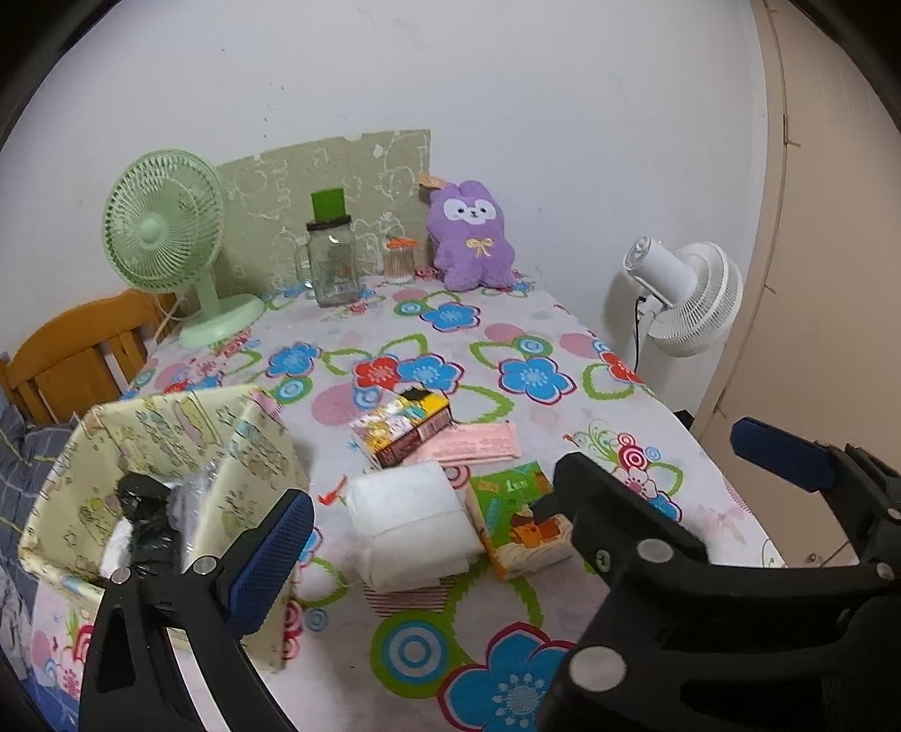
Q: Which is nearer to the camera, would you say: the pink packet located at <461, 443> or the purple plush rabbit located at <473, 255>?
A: The pink packet.
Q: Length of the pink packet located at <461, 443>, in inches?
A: It's 3.2 inches long.
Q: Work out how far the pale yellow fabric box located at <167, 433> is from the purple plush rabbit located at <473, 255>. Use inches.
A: 18.9 inches or so.
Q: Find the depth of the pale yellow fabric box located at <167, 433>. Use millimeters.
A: It's about 192 millimeters away.
